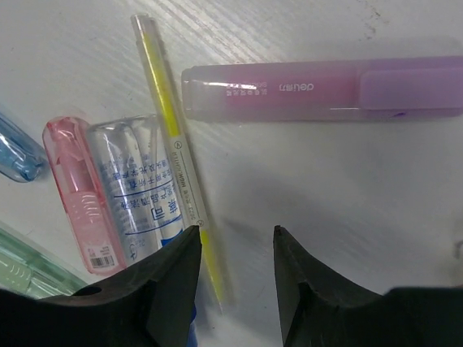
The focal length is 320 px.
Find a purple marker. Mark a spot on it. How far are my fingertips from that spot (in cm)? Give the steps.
Where the fingertips would meet: pixel (235, 233), depth ≈ 14.9 cm
Purple marker: pixel (331, 89), depth ≈ 13.0 cm
Forward = object depth − fingertip depth = 13.0 − 14.9 = -1.9 cm
Right of the fingertips ≈ 4.0 cm
Down from the fingertips ≈ -6.1 cm
Distance = √(forward² + right² + down²) = √((-1.9)² + 4.0² + (-6.1)²) = 7.5 cm
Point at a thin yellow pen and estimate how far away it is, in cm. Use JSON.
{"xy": [176, 171], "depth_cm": 14.9}
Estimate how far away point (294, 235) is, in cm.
16.4
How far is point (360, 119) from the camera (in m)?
0.14
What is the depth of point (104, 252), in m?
0.17
